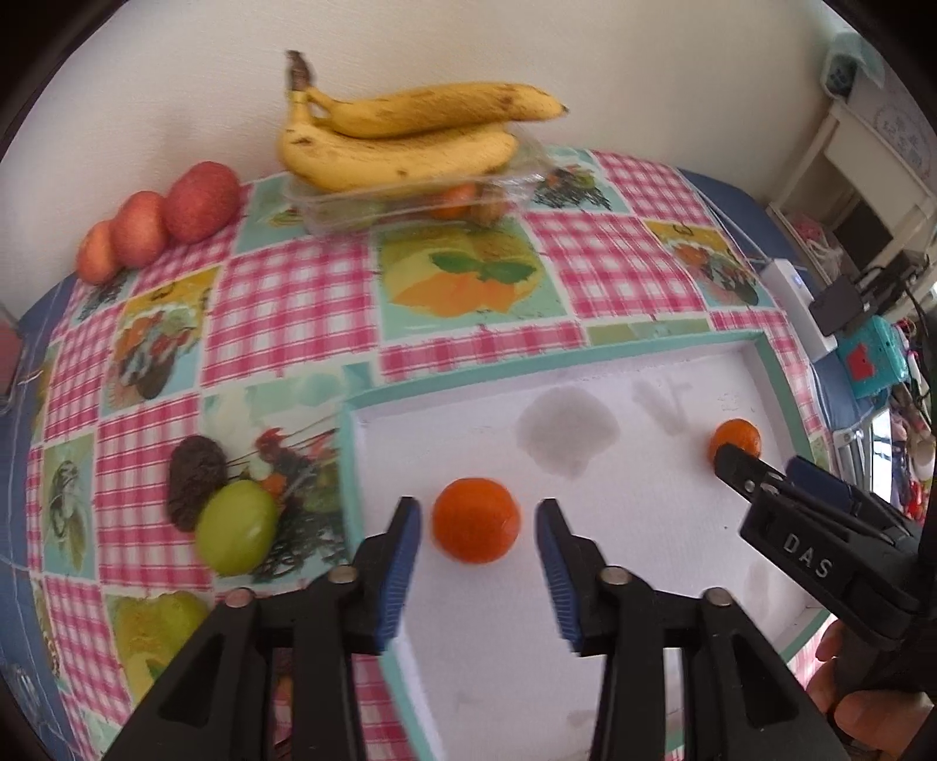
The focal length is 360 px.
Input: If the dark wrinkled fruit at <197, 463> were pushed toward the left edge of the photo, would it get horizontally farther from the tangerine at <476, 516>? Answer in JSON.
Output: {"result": "yes"}
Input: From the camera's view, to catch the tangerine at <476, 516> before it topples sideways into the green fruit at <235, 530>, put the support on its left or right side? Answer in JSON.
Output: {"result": "left"}
